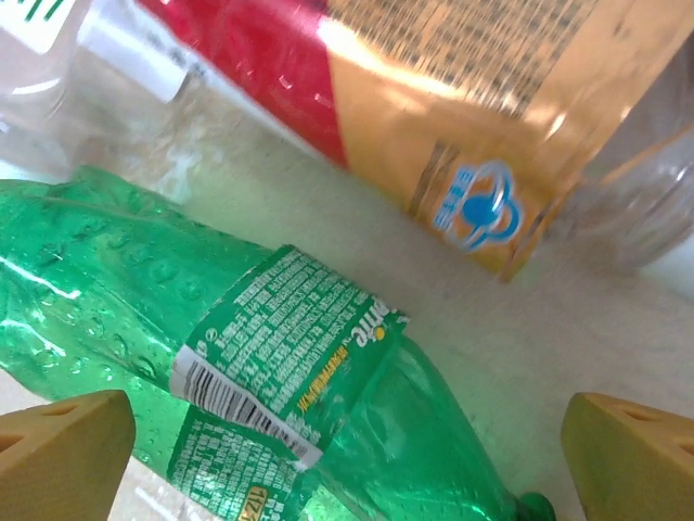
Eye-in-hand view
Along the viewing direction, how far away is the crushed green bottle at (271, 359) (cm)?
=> 7.3
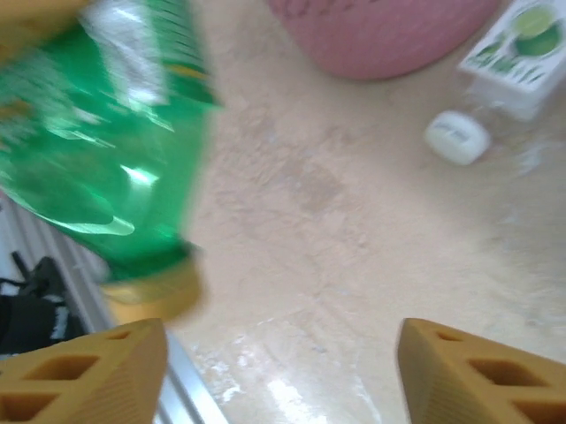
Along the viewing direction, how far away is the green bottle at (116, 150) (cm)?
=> 8.5
